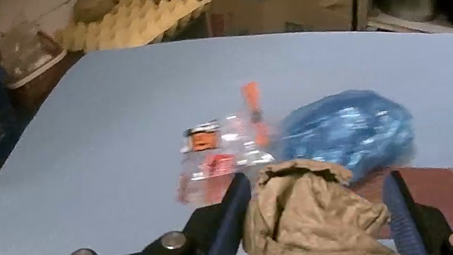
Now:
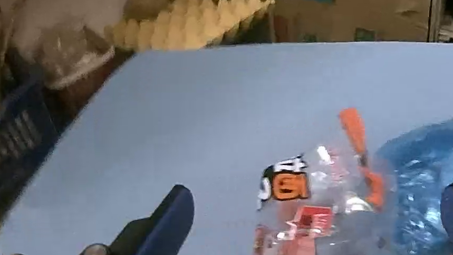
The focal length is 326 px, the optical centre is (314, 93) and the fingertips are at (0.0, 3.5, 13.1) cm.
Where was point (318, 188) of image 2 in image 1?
[225, 142]
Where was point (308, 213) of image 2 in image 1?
[216, 158]
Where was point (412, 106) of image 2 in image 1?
[320, 85]
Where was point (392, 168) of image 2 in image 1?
[287, 129]
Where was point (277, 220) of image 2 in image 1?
[194, 166]
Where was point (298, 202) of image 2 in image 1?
[209, 151]
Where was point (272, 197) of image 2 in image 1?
[191, 150]
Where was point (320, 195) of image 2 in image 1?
[226, 146]
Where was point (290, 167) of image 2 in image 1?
[205, 128]
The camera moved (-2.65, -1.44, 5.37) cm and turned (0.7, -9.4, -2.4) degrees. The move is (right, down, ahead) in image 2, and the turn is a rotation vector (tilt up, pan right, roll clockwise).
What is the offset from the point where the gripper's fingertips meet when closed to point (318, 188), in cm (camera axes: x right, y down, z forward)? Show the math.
Match in image 1: (225, 142)
Lens distortion: small
Corrected for the turn = (225, 142) rotated by (-0.7, 9.4, 2.4) degrees = (278, 142)
Parallax in y = 142 - 188 = -46 px
Pixels from centre = 142 - 93 = 49 px
Depth = (focal length * move down - pixels from centre * move ahead) / parallax = (326 * (-1.44) - 49 * 5.37) / (-46) = (-469.44 - 263.13) / (-46) = -732.57 / (-46) = 15.9 cm
Right of the camera ~ 0.2 cm
Down from the camera ~ 4.8 cm
From the fingertips = (right, down, depth) - fingertips = (0.2, 4.8, 15.9) - (0.0, 3.5, 13.1) = (0.2, 1.3, 2.8) cm
Between the fingers? no
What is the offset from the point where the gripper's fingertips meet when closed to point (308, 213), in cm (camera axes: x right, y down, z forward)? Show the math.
Match in image 1: (216, 158)
Lens distortion: small
Corrected for the turn = (216, 158) rotated by (-0.7, 9.4, 2.4) degrees = (269, 157)
Parallax in y = 157 - 213 = -56 px
Pixels from centre = 157 - 93 = 64 px
Depth = (focal length * move down - pixels from centre * move ahead) / parallax = (326 * (-1.44) - 64 * 5.37) / (-56) = (-469.44 - 343.68) / (-56) = -813.12 / (-56) = 14.5 cm
Right of the camera ~ -0.3 cm
Down from the camera ~ 5.6 cm
From the fingertips = (right, down, depth) - fingertips = (-0.3, 5.6, 14.5) - (0.0, 3.5, 13.1) = (-0.3, 2.1, 1.4) cm
Between the fingers? no
